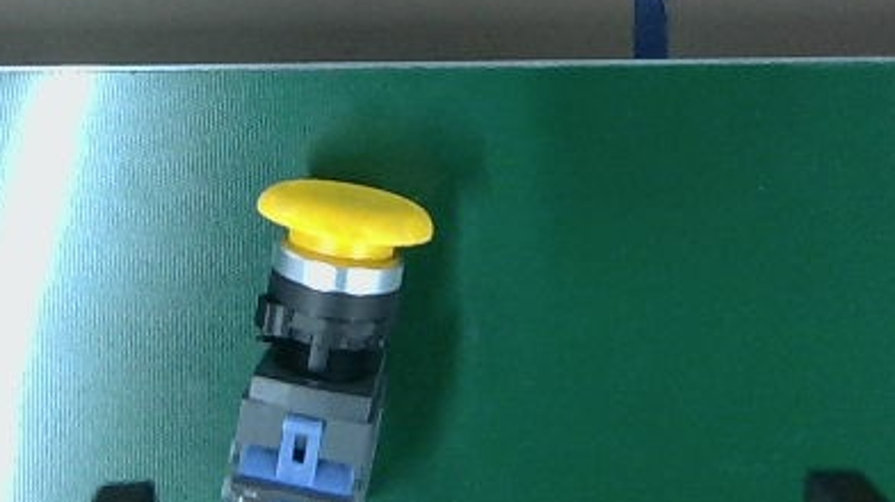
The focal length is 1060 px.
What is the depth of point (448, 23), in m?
0.32
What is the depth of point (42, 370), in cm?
26.4
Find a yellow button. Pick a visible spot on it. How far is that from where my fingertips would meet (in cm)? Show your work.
Where the fingertips would meet: pixel (473, 498), depth: about 16.0 cm
Yellow button: pixel (336, 220), depth: about 23.4 cm
Forward = object depth - fingertip depth = 23.4 - 16.0 = 7.4 cm
Right of the fingertips: about -2.5 cm
Down from the fingertips: about -3.5 cm
Total distance = sqrt(forward^2 + right^2 + down^2) = sqrt(7.4^2 + (-2.5)^2 + (-3.5)^2) = 8.6 cm
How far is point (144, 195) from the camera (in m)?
0.26
